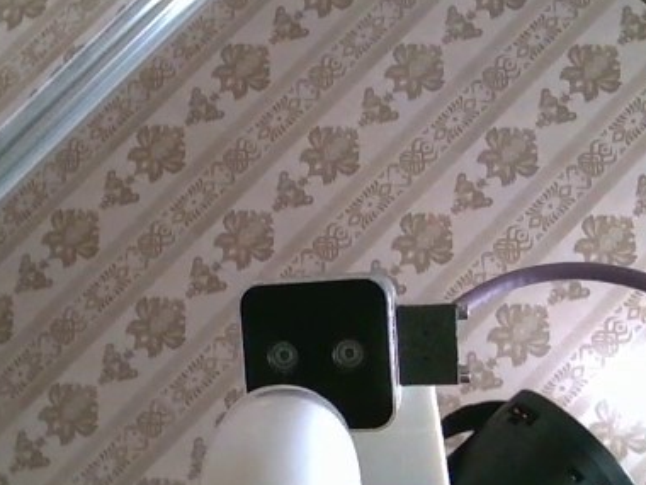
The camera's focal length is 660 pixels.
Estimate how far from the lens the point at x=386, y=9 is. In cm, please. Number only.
79
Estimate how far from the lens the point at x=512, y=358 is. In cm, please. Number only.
72
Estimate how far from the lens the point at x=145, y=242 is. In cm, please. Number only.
73
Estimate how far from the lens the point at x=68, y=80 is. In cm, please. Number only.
73
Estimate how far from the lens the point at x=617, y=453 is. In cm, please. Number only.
70
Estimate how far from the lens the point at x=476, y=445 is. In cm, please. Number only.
25
